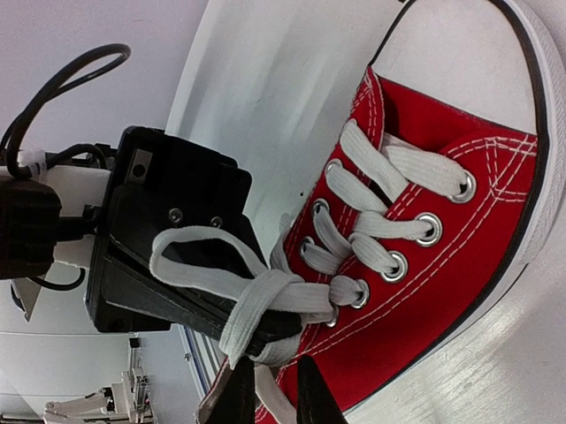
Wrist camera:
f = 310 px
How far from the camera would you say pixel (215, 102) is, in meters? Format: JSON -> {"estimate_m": 0.357}
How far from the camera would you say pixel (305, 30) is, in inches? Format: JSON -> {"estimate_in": 8.3}
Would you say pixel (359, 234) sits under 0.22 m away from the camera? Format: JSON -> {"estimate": true}
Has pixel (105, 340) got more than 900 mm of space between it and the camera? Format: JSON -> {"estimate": true}
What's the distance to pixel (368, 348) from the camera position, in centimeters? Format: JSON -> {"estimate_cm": 9.5}
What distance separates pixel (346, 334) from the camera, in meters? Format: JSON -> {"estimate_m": 0.098}
